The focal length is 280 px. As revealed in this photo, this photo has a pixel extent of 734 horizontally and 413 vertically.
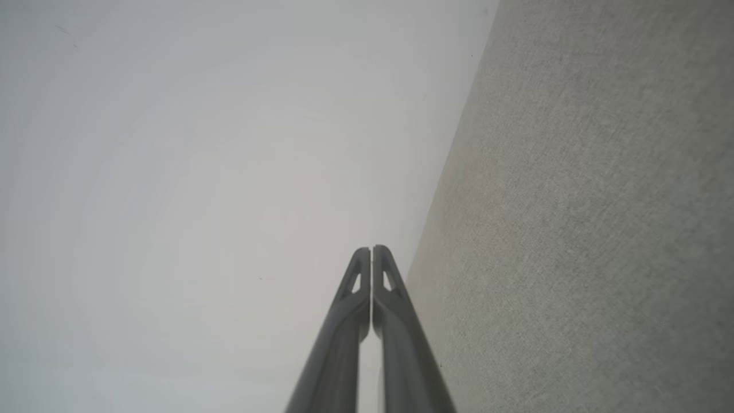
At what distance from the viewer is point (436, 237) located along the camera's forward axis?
1.260ft

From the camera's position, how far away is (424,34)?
48.7cm

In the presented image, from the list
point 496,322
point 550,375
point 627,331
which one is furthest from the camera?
point 496,322

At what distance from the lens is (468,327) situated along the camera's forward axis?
26.0 centimetres

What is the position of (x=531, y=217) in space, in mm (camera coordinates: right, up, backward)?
(117, -9, -198)

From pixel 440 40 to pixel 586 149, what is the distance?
0.42m

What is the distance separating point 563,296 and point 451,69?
46.2cm

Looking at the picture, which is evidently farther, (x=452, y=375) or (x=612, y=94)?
(x=452, y=375)

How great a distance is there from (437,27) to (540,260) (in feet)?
1.51

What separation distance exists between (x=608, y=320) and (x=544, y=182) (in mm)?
91

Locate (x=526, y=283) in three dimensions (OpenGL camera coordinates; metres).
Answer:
(0.111, -0.054, -0.193)

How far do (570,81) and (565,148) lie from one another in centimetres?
4.5

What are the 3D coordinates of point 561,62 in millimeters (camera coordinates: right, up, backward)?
(136, 99, -191)

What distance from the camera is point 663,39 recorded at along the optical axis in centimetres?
12.4

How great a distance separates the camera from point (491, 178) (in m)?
0.26

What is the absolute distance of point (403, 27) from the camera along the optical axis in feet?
1.57

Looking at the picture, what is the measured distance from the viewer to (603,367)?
13.6cm

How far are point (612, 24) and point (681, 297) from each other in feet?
0.49

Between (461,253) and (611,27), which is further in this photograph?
(461,253)

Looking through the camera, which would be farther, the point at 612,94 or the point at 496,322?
the point at 496,322

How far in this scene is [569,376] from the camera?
0.504 feet

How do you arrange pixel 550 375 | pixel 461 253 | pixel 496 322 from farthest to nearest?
pixel 461 253
pixel 496 322
pixel 550 375

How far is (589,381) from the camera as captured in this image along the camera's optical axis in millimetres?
142
